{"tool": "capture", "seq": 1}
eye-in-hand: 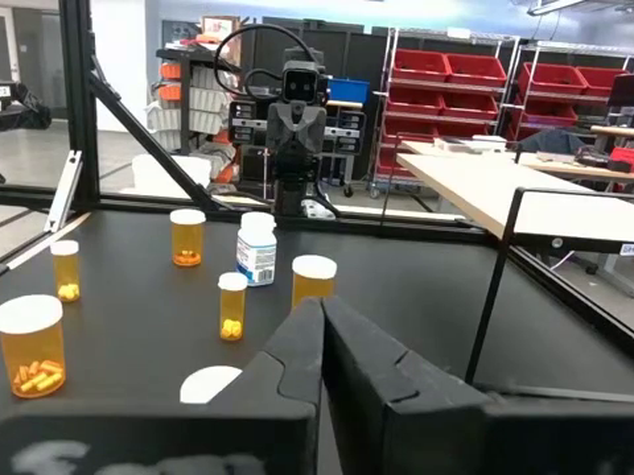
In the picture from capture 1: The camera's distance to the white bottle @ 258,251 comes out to 0.5 metres.
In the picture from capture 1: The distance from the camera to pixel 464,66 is 4.4 metres.
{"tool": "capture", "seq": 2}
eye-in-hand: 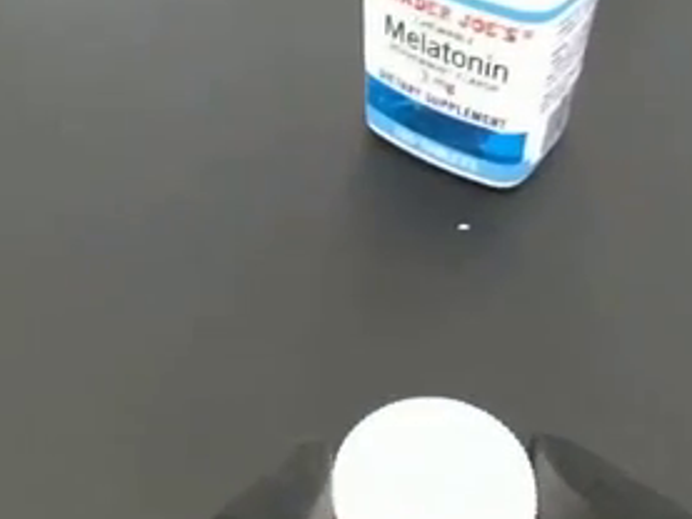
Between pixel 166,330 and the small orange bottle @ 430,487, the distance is 0.1 metres.
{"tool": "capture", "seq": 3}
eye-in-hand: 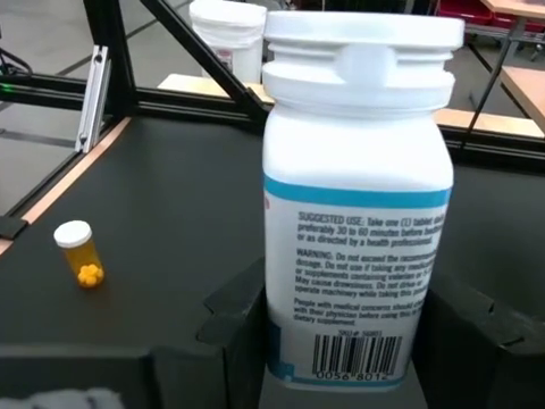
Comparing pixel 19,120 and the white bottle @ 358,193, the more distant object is pixel 19,120.
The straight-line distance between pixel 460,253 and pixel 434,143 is 0.4 metres.
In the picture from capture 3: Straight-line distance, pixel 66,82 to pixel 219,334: 0.7 metres.
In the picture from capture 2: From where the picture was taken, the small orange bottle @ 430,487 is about 0.1 metres away.
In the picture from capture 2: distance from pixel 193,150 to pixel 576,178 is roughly 0.1 metres
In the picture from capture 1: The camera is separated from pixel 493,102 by 4.4 metres.
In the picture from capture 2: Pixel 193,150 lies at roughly 0.2 metres from the camera.
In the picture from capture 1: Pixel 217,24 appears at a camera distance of 3.4 metres.
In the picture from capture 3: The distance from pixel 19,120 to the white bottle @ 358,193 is 2.7 metres.
